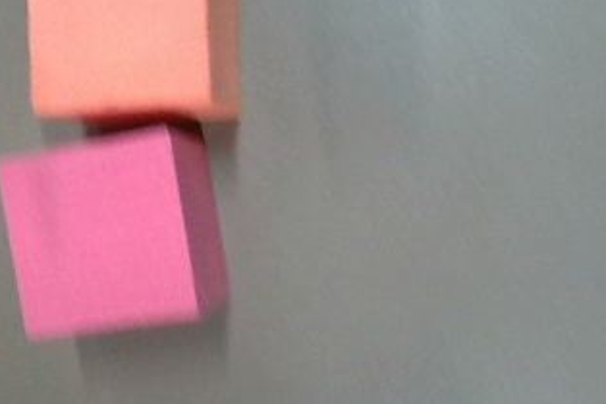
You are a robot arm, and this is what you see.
I'd like to know the width of the red cube. I need it in m. Leave out the unit.
Answer: 0.072
what is distance of the red cube to the camera
I need it in m. Leave out the unit.
Answer: 0.243
